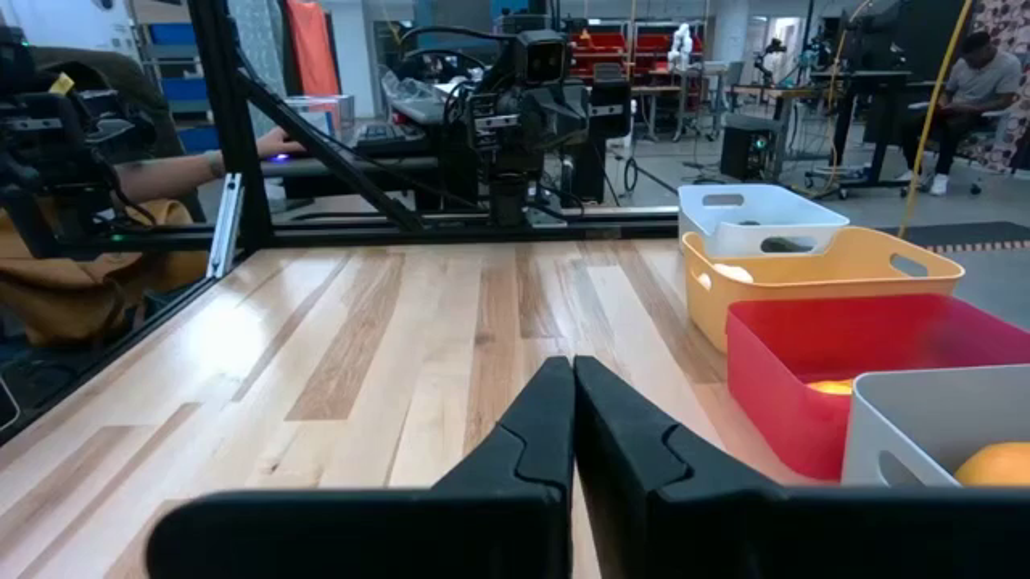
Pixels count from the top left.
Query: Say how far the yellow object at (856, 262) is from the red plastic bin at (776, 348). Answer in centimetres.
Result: ~19.7 cm.
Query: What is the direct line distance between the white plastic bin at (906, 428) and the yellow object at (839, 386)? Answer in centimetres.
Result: ~8.1 cm.
